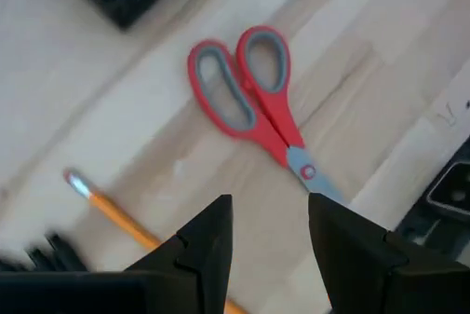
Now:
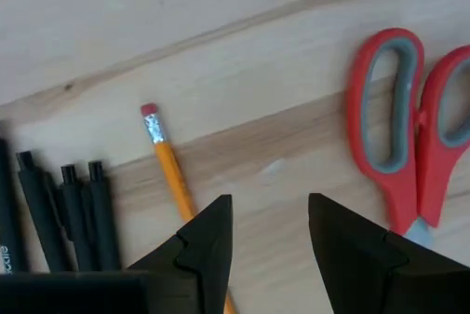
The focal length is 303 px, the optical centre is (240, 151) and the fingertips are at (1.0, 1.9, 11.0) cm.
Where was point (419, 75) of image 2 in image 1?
[230, 61]
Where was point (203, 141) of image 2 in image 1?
[119, 176]
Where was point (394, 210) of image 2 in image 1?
[271, 151]
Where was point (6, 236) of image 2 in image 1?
out of view
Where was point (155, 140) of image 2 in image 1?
[86, 195]
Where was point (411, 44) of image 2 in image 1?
[213, 46]
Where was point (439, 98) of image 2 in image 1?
[249, 67]
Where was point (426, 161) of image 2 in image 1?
[268, 109]
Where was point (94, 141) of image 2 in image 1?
[43, 221]
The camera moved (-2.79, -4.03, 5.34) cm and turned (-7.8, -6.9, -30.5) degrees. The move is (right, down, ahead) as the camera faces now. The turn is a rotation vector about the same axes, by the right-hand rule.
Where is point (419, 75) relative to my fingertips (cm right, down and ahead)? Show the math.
Same point in image 1: (230, 61)
Lens distortion: small
Corrected for the turn = (230, 61) rotated by (7.8, 6.9, 30.5) degrees = (327, 32)
Parallax in x = 327 - 419 = -92 px
Pixels from centre = 327 - 240 = 87 px
Depth = (focal length * move right - pixels from centre * move ahead) / parallax = (303 * (-2.79) - 87 * 5.34) / (-92) = (-845.37 - 464.58) / (-92) = -1309.95 / (-92) = 14.2 cm
Right of the camera = (x - centre x) * depth / focal length = (419 - 240) * 14.2 / 303 = 8.4 cm
Down from the camera = (y - centre y) * depth / focal length = (75 - 151) * 14.2 / 303 = -3.6 cm
Offset = (right, down, depth) - fingertips = (8.4, -3.6, 14.2) - (1.0, 1.9, 11.0) = (7.4, -5.5, 3.2) cm
Would the fingertips close on that exact spot? no
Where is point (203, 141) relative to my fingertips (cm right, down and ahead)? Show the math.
Same point in image 1: (119, 176)
Lens distortion: small
Corrected for the turn = (119, 176) rotated by (7.8, 6.9, 30.5) degrees = (171, 83)
Parallax in y = 83 - 141 = -58 px
Pixels from centre = 83 - 151 = -68 px
Depth = (focal length * move down - pixels from centre * move ahead) / parallax = (303 * (-4.03) - (-68) * 5.34) / (-58) = (-1221.09 - (-363.12)) / (-58) = -857.97 / (-58) = 14.8 cm
Right of the camera = (x - centre x) * depth / focal length = (203 - 240) * 14.8 / 303 = -1.8 cm
Down from the camera = (y - centre y) * depth / focal length = (141 - 151) * 14.8 / 303 = -0.5 cm
Offset = (right, down, depth) - fingertips = (-1.8, -0.5, 14.8) - (1.0, 1.9, 11.0) = (-2.8, -2.4, 3.8) cm
Would the fingertips close on that exact spot? no
